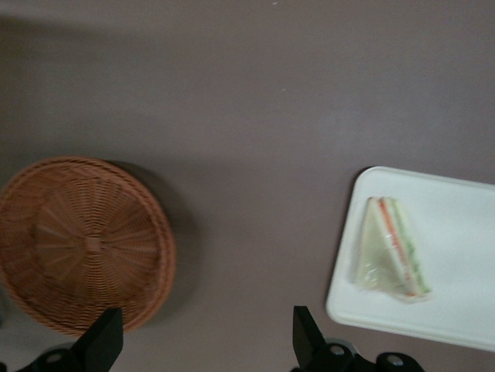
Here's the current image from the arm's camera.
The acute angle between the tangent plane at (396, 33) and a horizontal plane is 0 degrees.
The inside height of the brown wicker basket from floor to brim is 43mm.
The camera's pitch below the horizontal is 80 degrees.
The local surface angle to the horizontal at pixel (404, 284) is 0 degrees.
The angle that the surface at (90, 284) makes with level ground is 6 degrees.
